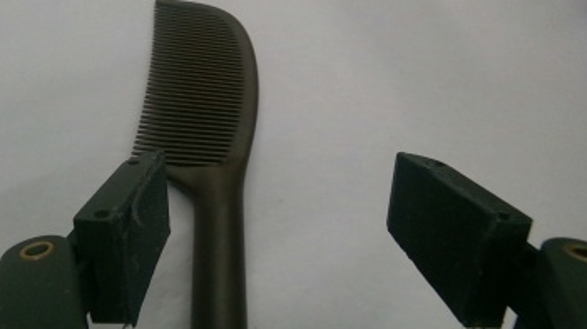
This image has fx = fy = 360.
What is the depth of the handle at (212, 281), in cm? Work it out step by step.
Actual span ≈ 1.8 cm
Edges: (193, 281), (245, 281)
Span in pixels = 245 - 193 = 52 px
Depth = focal length × actual span / span in pixels = 360 × 1.8 / 52 = 12.5 cm
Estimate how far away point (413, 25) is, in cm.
24.6
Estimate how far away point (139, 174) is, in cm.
8.6
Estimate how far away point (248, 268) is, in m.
0.143
